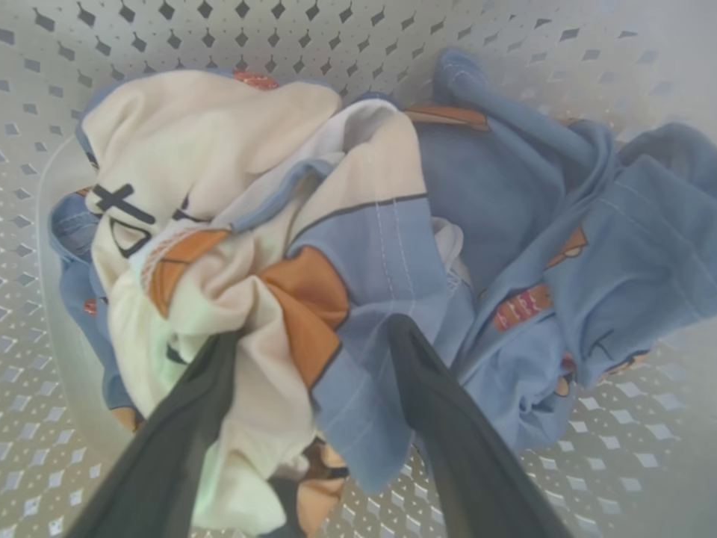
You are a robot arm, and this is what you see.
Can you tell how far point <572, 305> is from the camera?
Roughly 113mm
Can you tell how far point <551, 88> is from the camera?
Roughly 146mm
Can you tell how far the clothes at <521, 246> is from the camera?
Roughly 134mm
